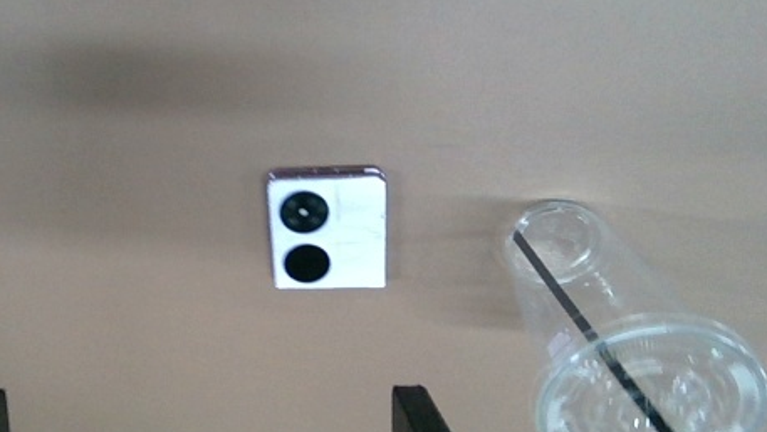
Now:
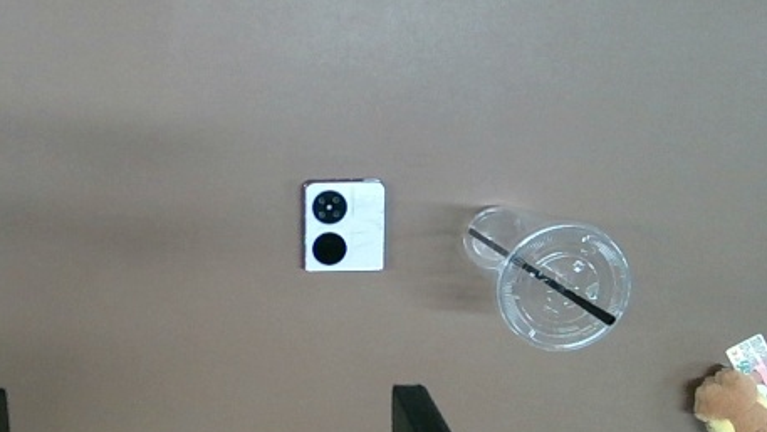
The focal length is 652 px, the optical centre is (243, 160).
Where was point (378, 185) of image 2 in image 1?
[376, 180]
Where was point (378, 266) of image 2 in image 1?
[377, 282]
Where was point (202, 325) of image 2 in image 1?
[151, 343]
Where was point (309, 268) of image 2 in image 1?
[280, 285]
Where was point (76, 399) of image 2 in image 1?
[17, 414]
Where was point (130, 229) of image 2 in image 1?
[39, 238]
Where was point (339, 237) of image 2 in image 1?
[320, 250]
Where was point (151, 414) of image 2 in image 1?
[107, 430]
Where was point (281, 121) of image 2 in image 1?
[225, 93]
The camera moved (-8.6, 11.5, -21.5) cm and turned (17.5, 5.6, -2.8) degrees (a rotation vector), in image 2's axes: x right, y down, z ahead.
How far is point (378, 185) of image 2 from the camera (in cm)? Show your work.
Match in image 1: (376, 180)
Lens distortion: small
With the camera's turn undone = (376, 180) rotated by (-17.5, -5.6, 2.8) degrees = (310, 391)
Shift in y = 391 - 185 = 206 px
Pixels from centre = 391 - 160 = 231 px
Depth = (focal length * move down - pixels from centre * move ahead) / shift = (652 * 11.5 - 231 * (-21.5)) / 206 = (7498 - (-4966.5)) / 206 = 12464.5 / 206 = 60.5 cm
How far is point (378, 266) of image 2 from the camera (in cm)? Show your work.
Match in image 1: (377, 282)
Lens distortion: small
With the camera's turn undone = (377, 282) rotated by (-17.5, -5.6, 2.8) degrees = (311, 510)
Shift in y = 510 - 266 = 244 px
Pixels from centre = 510 - 160 = 350 px
Depth = (focal length * move down - pixels from centre * move ahead) / shift = (652 * 11.5 - 350 * (-21.5)) / 244 = (7498 - (-7525)) / 244 = 15023 / 244 = 61.6 cm
